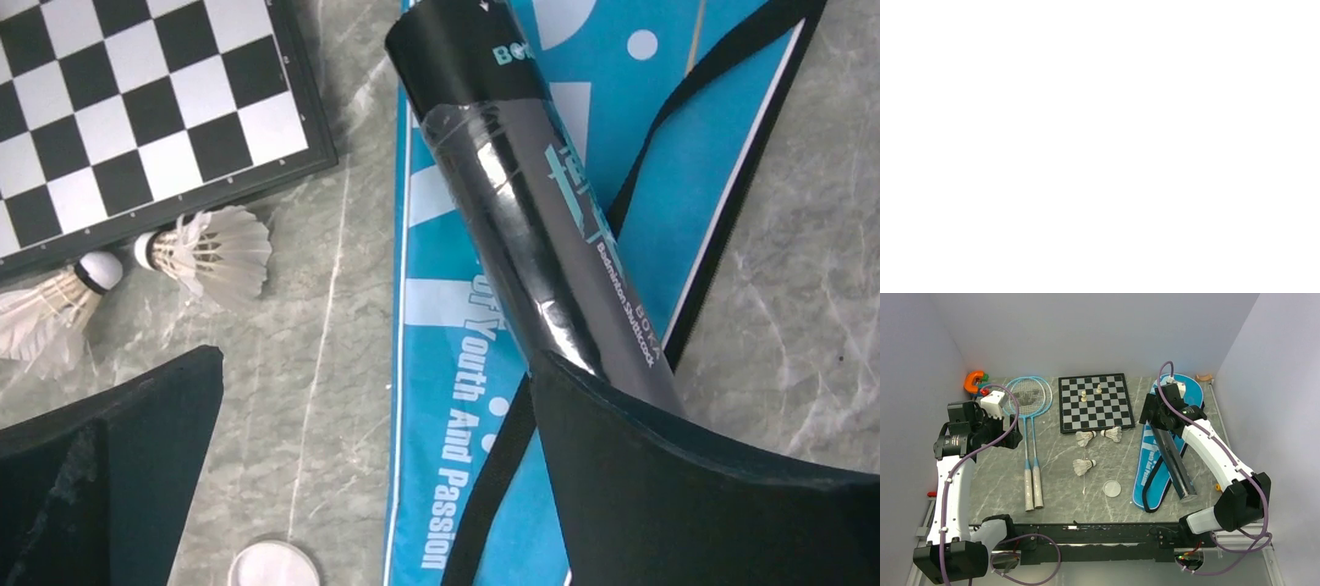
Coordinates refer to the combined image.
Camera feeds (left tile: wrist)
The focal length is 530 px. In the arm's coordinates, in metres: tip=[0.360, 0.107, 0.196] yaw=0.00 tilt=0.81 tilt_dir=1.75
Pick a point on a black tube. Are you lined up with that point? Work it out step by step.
Black tube: pixel (532, 244)
Where the gripper would land, going straight down: (439, 300)
Gap right in the picture ≈ 0.050 m
Gap up in the picture ≈ 0.033 m
Picture right, in the arm's axes = (cos(yaw), sin(yaw)) = (cos(0.00), sin(0.00)) = (1.000, 0.000)
Picture up, in the arm's axes = (-sin(yaw), cos(yaw)) = (0.000, 1.000)
Move = gap right × picture right + gap up × picture up = 0.050 × (1.000, 0.000) + 0.033 × (0.000, 1.000) = (0.050, 0.033) m
Target = tip + move = (0.360, 0.107) + (0.050, 0.033) = (0.410, 0.140) m
Distance to move = √(0.050² + 0.033²) = 0.060 m
Lined up (within 0.02 m)? 0.060 ≥ 0.02, so no
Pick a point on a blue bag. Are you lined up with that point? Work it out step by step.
Blue bag: pixel (440, 354)
Where the gripper would land, going straight down: (439, 300)
Gap right in the picture ≈ 0.001 m
Gap up in the picture ≈ -0.033 m
Picture right, in the arm's axes = (cos(yaw), sin(yaw)) = (cos(0.00), sin(0.00)) = (1.000, 0.000)
Picture up, in the arm's axes = (-sin(yaw), cos(yaw)) = (0.000, 1.000)
Move = gap right × picture right + gap up × picture up = 0.001 × (1.000, 0.000) + (-0.033) × (0.000, 1.000) = (0.001, -0.033) m
Target = tip + move = (0.360, 0.107) + (0.001, -0.033) = (0.361, 0.074) m
Distance to move = √(0.001² + (-0.033)²) = 0.033 m
Lined up (within 0.02 m)? 0.033 ≥ 0.02, so no
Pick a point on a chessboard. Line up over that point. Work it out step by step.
Chessboard: pixel (99, 135)
Where the gripper would land, going straight down: (439, 300)
Gap right in the picture ≈ -0.218 m
Gap up in the picture ≈ 0.103 m
Picture right, in the arm's axes = (cos(yaw), sin(yaw)) = (cos(0.00), sin(0.00)) = (1.000, 0.000)
Picture up, in the arm's axes = (-sin(yaw), cos(yaw)) = (0.000, 1.000)
Move = gap right × picture right + gap up × picture up = -0.218 × (1.000, 0.000) + 0.103 × (0.000, 1.000) = (-0.218, 0.103) m
Target = tip + move = (0.360, 0.107) + (-0.218, 0.103) = (0.142, 0.210) m
Distance to move = √((-0.218)² + 0.103²) = 0.241 m
Lined up before the move (within 0.02 m)? 0.241 ≥ 0.02, so no
